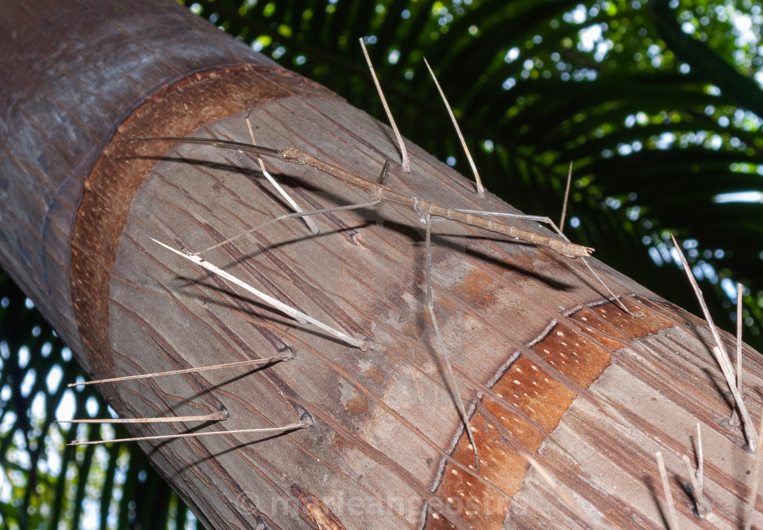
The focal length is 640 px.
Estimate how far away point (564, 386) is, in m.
0.150
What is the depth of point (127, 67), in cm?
21.0
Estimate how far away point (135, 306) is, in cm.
19.1
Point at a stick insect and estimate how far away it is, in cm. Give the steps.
Pixel: (385, 197)
Edge pixels: (137, 140), (625, 308)
Apparent size = sqrt((625 - 137)^2 + (308 - 140)^2) = 516 px
Actual size ≈ 15.0 cm
Depth = focal length * actual size / apparent size = 640 * 15.0 / 516 = 18.6 cm
